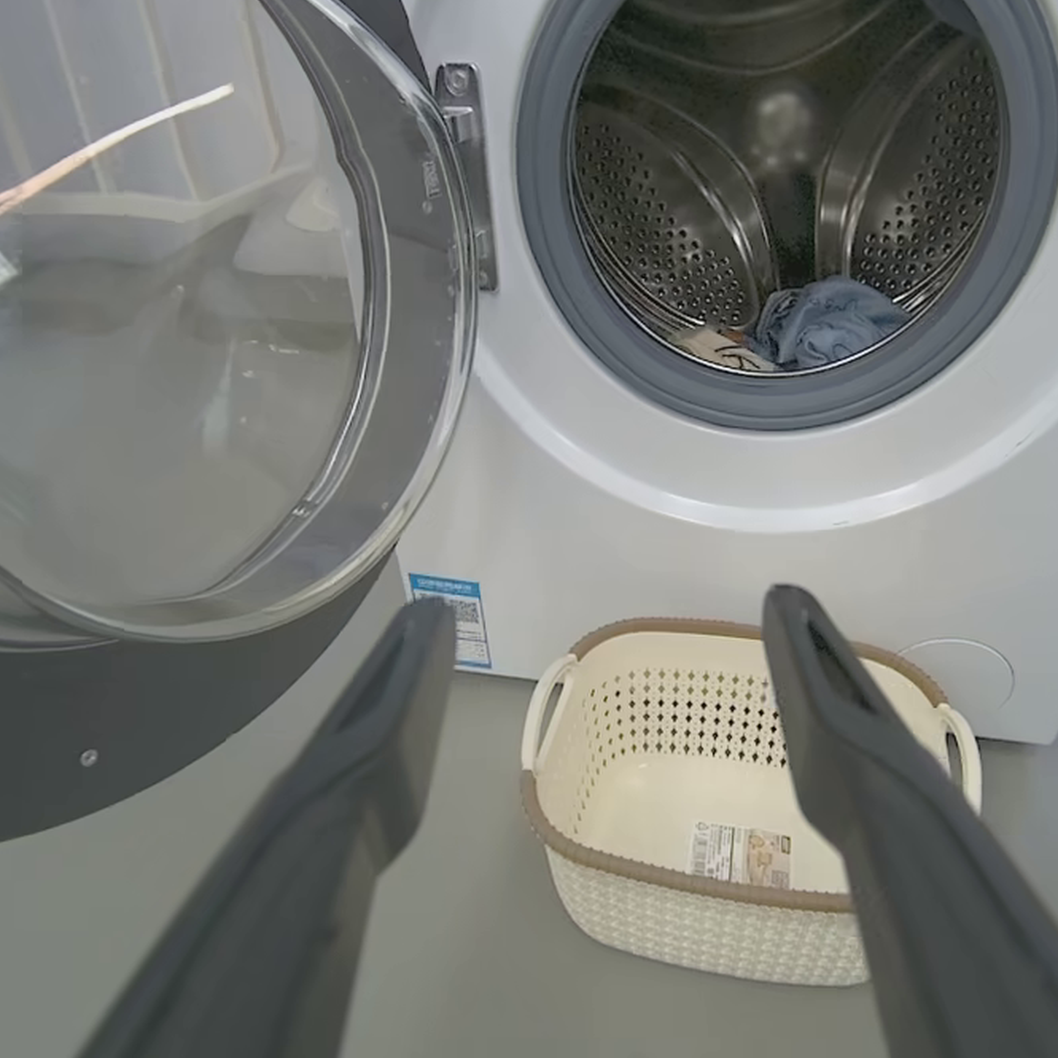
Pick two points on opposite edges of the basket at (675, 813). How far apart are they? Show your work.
Real span ≈ 23.8 cm
Edge pixels: (606, 627), (735, 976)
Apparent span = √((735 - 606)² + (976 - 627)²) = 372 px
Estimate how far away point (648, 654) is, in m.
0.60
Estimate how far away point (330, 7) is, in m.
0.28
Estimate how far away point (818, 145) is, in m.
0.72
